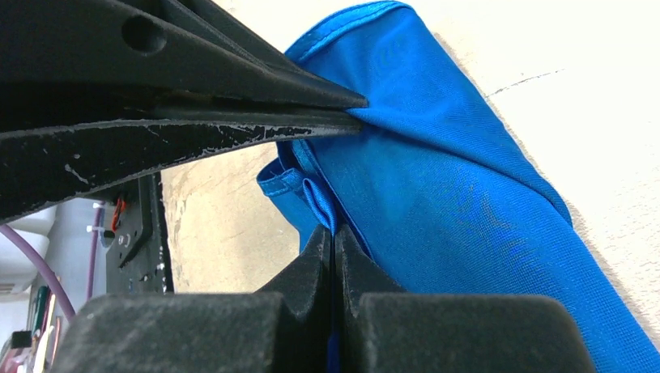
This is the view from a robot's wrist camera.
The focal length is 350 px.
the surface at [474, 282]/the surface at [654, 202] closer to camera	The surface at [654, 202].
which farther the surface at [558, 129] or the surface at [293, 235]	The surface at [293, 235].
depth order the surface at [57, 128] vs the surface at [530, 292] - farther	The surface at [530, 292].
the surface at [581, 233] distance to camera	10.3 cm.
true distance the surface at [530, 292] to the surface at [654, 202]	4.1 cm.
